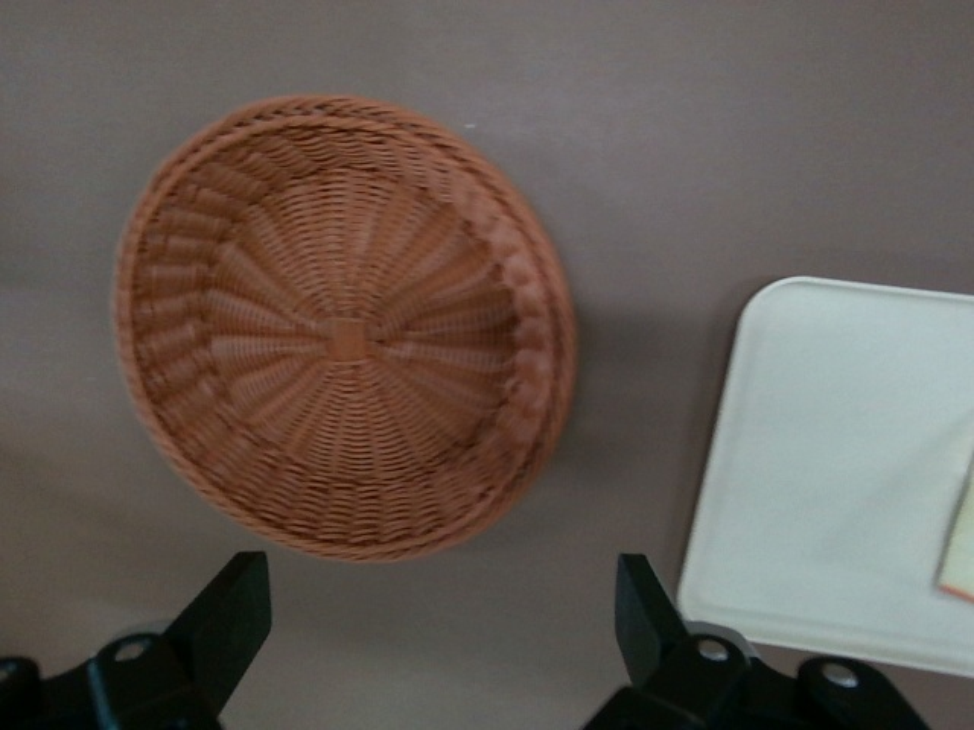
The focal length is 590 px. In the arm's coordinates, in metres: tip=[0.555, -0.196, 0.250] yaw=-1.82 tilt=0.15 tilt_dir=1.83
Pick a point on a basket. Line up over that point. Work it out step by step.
Basket: at (346, 323)
Going straight down, the gripper lands at: (515, 370)
Gap right in the image ≈ -0.116 m
Gap up in the image ≈ 0.028 m
Image right, in the arm's axes = (cos(yaw), sin(yaw)) = (cos(-1.82), sin(-1.82)) = (-0.247, -0.969)
Image up, in the arm's axes = (-sin(yaw), cos(yaw)) = (0.969, -0.247)
Move = gap right · image right + gap up · image up = -0.116 · (-0.247, -0.969) + 0.028 · (0.969, -0.247) = (0.056, 0.105) m
Target = tip + move = (0.555, -0.196) + (0.056, 0.105) = (0.611, -0.091) m
Length of the move = √(0.056² + 0.105²) = 0.119 m
Lined up already (within 0.02 m)? 0.119 ≥ 0.02, so no
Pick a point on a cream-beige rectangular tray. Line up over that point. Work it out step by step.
Cream-beige rectangular tray: at (843, 447)
Going straight down, the gripper lands at: (515, 370)
Gap right in the image ≈ 0.218 m
Gap up in the image ≈ -0.054 m
Image right, in the arm's axes = (cos(yaw), sin(yaw)) = (cos(-1.82), sin(-1.82)) = (-0.247, -0.969)
Image up, in the arm's axes = (-sin(yaw), cos(yaw)) = (0.969, -0.247)
Move = gap right · image right + gap up · image up = 0.218 · (-0.247, -0.969) + (-0.054) · (0.969, -0.247) = (-0.106, -0.198) m
Target = tip + move = (0.555, -0.196) + (-0.106, -0.198) = (0.449, -0.394) m
Length of the move = √((-0.106)² + (-0.198)²) = 0.225 m
Lined up already (within 0.02 m)? 0.225 ≥ 0.02, so no
